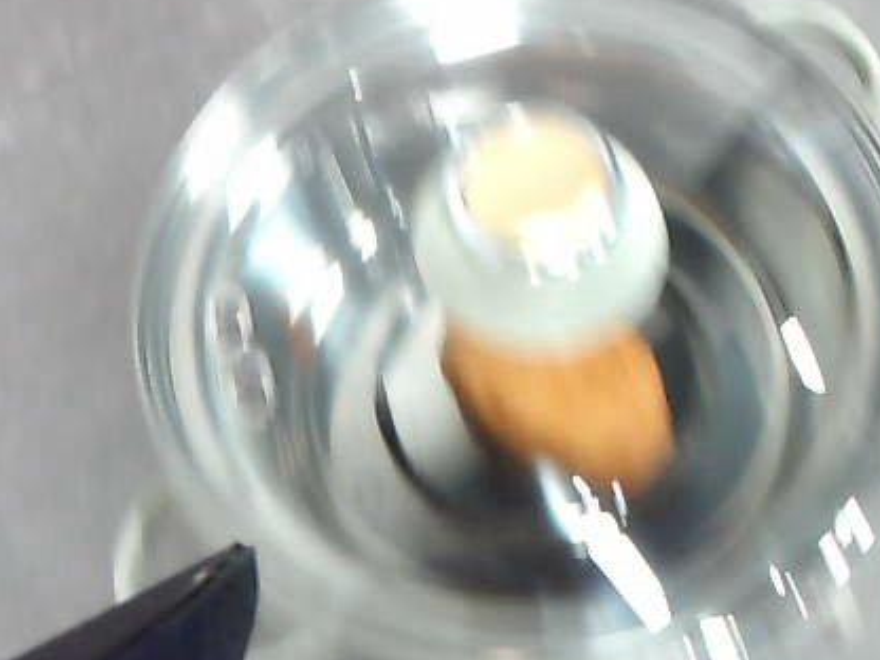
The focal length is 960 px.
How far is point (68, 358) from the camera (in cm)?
44.3
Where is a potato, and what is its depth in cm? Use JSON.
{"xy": [561, 402], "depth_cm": 33.7}
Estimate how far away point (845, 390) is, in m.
0.306
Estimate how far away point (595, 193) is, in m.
0.245
